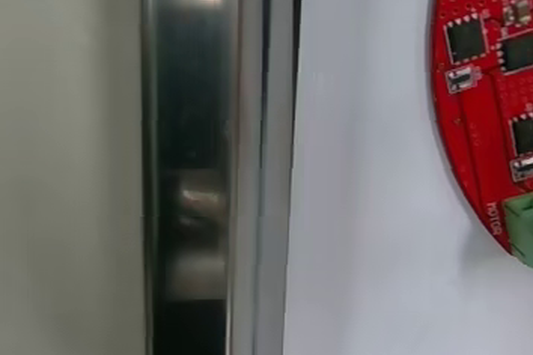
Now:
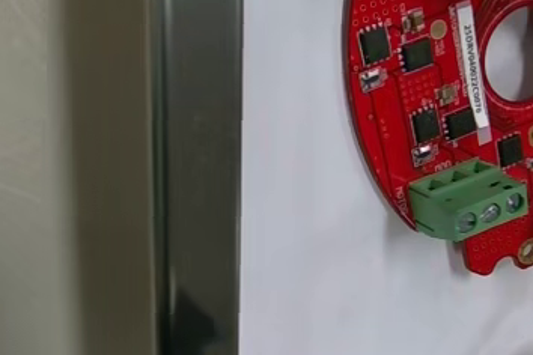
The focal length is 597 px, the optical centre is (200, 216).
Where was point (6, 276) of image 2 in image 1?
out of view
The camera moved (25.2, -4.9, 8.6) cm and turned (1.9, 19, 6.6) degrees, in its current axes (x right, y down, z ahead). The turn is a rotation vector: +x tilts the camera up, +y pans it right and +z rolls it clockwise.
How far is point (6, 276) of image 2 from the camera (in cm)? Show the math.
Match in image 1: out of view, so can't triangulate
Depth by eye ≈ 10.4 cm
